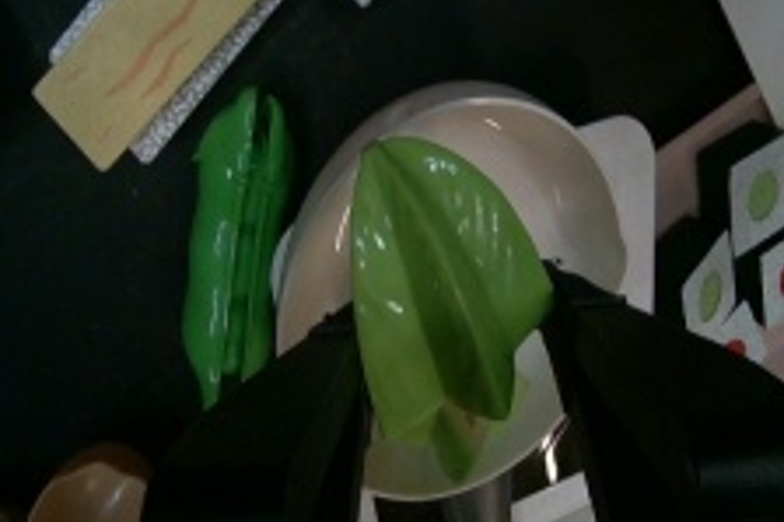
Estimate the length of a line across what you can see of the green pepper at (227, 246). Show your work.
Actual span ≈ 2.8 cm
Opposite edges: (189, 243), (273, 250)
Span in the image = sqrt((273 - 189)^2 + (250 - 243)^2) = 84 px
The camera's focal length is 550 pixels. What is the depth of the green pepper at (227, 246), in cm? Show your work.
Distance from the camera = focal length * actual span / span in the image = 550 * 2.8 / 84 = 18.3 cm
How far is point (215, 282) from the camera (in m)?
0.191
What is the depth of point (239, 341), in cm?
19.9
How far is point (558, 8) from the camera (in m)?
0.222
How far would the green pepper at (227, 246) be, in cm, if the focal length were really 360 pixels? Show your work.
Distance from the camera = focal length * actual span / span in the image = 360 * 2.8 / 84 = 12.0 cm
